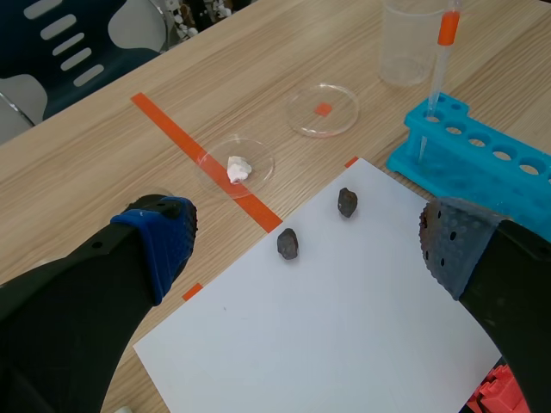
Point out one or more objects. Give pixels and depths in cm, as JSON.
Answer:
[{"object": "paper", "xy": [345, 345], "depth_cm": 27.2}]

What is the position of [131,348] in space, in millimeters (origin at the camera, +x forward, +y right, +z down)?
(291, -127, 117)

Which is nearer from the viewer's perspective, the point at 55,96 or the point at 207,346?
the point at 207,346

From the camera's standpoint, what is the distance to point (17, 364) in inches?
2.19

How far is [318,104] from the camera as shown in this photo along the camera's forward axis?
1.428ft

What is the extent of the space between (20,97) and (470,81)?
55.22 inches

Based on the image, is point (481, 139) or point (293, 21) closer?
point (481, 139)

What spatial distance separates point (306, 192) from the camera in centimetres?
36.2

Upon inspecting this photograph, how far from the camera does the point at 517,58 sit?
44.1 cm

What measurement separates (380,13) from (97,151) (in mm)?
477

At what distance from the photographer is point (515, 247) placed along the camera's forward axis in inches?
3.09

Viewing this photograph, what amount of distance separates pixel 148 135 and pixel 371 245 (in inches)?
12.48

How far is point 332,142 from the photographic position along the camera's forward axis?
15.62 inches

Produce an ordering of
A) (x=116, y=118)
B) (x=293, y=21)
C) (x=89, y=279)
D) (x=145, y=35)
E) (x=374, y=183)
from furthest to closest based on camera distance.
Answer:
(x=145, y=35), (x=293, y=21), (x=116, y=118), (x=374, y=183), (x=89, y=279)

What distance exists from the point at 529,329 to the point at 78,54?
4.263 ft

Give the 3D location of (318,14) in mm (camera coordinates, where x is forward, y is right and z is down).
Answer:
(558, 66, -330)

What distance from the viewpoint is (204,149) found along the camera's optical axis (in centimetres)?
41.7

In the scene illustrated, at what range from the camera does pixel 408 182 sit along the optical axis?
0.352 meters
